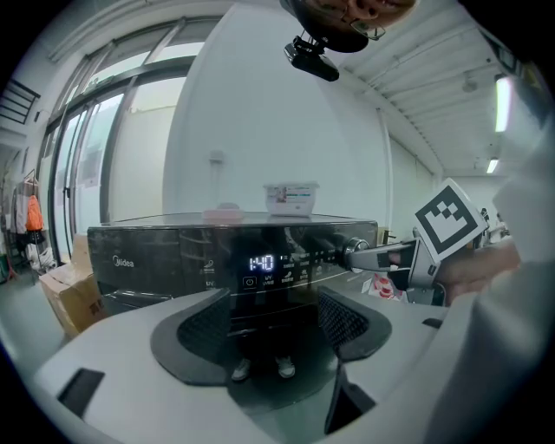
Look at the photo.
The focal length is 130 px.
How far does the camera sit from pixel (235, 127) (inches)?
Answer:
32.6 inches
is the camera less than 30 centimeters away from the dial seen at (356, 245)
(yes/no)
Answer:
yes
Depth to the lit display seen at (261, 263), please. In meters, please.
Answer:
0.167 meters
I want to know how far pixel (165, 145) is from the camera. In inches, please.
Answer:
27.0 inches
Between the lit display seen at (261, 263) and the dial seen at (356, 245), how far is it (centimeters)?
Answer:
16.8 centimeters
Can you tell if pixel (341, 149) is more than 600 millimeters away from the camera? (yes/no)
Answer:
yes
